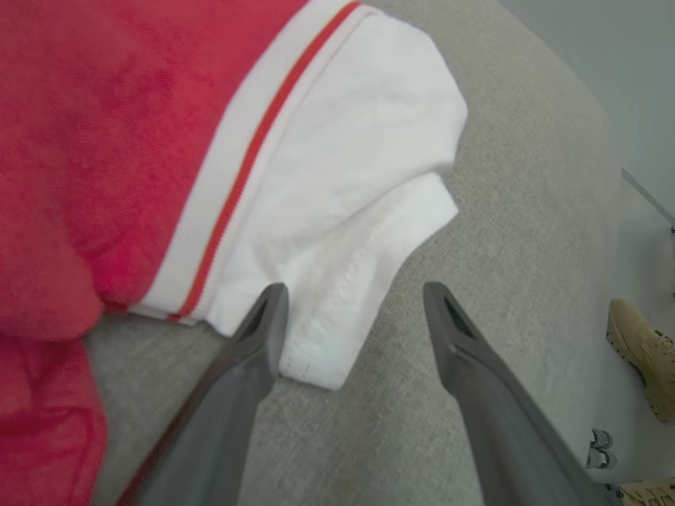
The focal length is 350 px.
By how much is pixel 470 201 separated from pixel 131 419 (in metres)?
0.164

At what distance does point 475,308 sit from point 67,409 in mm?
139

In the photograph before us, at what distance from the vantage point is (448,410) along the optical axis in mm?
122

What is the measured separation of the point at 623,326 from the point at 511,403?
139.9 centimetres

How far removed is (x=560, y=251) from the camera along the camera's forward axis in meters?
0.193

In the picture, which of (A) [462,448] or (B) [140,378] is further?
(A) [462,448]

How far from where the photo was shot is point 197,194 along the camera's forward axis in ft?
0.316

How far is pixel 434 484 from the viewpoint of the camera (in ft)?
0.359

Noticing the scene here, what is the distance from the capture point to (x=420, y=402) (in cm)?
11.9

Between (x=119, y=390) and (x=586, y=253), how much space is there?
241mm

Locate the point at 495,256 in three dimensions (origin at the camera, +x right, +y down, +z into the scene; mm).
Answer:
(79, 2, 168)

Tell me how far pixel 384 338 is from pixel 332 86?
8.9 cm

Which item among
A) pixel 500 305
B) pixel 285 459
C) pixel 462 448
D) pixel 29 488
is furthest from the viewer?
pixel 500 305

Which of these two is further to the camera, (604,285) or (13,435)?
(604,285)

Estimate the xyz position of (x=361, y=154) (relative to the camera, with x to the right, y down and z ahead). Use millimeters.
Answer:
(8, -33, 114)

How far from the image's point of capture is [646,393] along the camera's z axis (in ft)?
3.391

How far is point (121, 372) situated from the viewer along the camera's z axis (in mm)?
90

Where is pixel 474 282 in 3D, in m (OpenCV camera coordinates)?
(0.063, 0.013, 0.155)

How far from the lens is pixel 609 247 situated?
0.221m

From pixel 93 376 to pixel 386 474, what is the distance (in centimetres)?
8.5

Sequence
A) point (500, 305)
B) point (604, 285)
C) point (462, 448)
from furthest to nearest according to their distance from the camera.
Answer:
point (604, 285)
point (500, 305)
point (462, 448)

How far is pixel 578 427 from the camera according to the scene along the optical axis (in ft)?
0.475
